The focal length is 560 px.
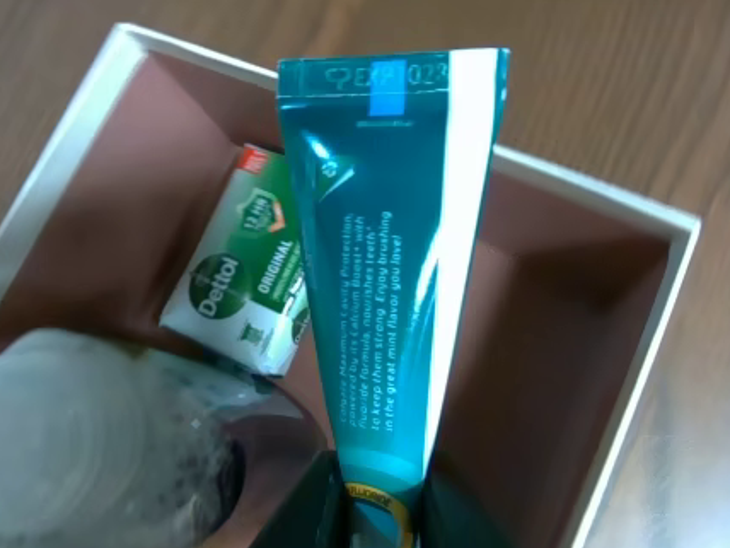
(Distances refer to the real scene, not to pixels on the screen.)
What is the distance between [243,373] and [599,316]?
0.142m

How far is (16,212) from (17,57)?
0.639 ft

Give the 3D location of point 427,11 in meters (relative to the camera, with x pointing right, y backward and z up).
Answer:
(0.030, -0.271, 0.128)

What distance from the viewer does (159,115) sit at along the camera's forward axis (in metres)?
0.215

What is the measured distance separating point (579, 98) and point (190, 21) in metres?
0.205

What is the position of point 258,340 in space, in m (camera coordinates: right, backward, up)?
(-0.042, -0.218, -0.026)

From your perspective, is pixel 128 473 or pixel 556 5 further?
pixel 556 5

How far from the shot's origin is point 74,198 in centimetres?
19.5

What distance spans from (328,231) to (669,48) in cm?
23.7

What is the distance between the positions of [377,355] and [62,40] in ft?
1.082

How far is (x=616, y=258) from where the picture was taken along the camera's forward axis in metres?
0.177

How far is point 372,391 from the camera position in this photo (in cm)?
7.6

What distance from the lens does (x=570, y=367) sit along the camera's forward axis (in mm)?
214

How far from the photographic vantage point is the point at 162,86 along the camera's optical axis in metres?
0.210

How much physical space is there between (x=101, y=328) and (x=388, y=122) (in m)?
0.210

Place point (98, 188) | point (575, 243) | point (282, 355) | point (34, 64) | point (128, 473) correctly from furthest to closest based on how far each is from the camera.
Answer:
1. point (34, 64)
2. point (282, 355)
3. point (98, 188)
4. point (575, 243)
5. point (128, 473)

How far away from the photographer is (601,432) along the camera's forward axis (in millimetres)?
135

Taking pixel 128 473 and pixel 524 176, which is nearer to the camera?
pixel 128 473

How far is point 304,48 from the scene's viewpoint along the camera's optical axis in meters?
0.280

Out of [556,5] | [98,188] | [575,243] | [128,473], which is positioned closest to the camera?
[128,473]

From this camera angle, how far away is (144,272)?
24.7cm

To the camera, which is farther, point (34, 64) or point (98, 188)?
point (34, 64)

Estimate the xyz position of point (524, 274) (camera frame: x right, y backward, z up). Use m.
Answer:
(0.066, -0.229, 0.000)
